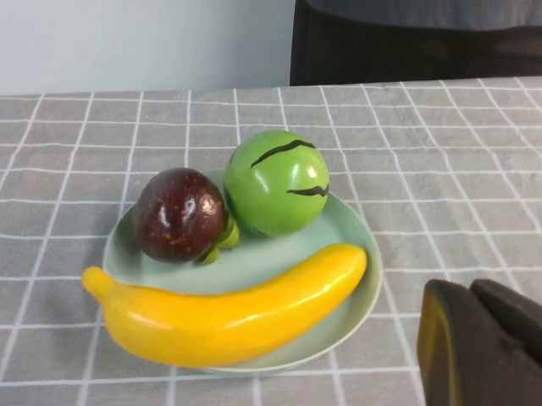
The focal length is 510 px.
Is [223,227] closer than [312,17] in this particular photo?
Yes

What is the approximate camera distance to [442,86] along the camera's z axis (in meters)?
0.595

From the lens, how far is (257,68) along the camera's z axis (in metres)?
0.815

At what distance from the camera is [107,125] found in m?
0.517

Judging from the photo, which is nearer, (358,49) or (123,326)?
(123,326)

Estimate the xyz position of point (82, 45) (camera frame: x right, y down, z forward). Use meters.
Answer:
(-0.272, -0.242, 0.757)

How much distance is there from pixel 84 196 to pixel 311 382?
24.8 cm

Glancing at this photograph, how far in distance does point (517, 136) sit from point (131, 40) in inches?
21.45

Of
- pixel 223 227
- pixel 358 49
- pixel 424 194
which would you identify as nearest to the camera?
pixel 223 227

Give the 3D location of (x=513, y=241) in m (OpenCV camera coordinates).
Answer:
(0.190, 0.025, 0.400)

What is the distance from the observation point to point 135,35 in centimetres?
76.1

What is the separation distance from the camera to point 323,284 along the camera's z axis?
12.55 inches

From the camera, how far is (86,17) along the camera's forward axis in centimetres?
73.3

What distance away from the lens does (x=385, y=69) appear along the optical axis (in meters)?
0.684

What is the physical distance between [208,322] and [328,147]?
0.264 meters

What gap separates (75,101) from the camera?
1.805 feet

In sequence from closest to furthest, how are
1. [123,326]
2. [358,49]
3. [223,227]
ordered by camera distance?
1. [123,326]
2. [223,227]
3. [358,49]

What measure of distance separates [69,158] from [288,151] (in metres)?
0.230

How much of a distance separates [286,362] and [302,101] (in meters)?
0.334

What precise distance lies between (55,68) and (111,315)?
603 mm

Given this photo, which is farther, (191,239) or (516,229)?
(516,229)

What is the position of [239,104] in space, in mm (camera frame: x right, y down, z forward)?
(-31, -116, 559)

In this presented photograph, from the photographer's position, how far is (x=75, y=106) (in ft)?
1.785
